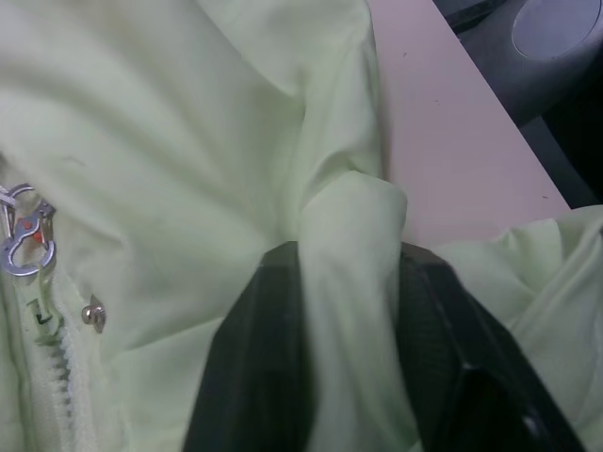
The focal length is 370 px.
* **camera range to the spot at x=229, y=228 (cm):** 9.7
* **the spot at x=379, y=198 or the spot at x=9, y=198 nearer camera:** spot at x=379, y=198
* **more distant: the spot at x=334, y=149 or the spot at x=294, y=281:** spot at x=334, y=149
* **camera depth of the spot at x=409, y=160 (cm):** 11.3
* **spatial distance the spot at x=9, y=198 to the spot at x=294, y=281 (cm):** 10.2
* **3D dist the spot at x=409, y=160 to the spot at x=334, y=149 (cm):** 2.6
* **the spot at x=198, y=207 depth estimate (cm):** 9.8
